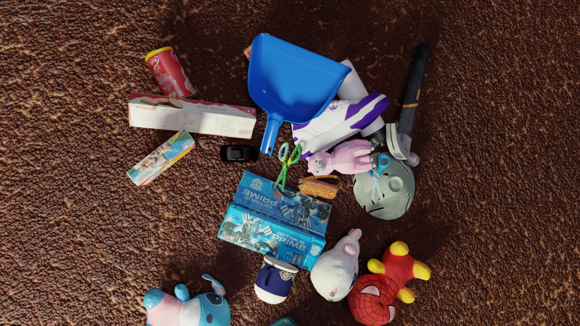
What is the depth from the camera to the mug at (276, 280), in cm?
95.3
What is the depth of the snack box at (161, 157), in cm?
89.6
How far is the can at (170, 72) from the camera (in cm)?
94.3
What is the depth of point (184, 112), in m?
0.909
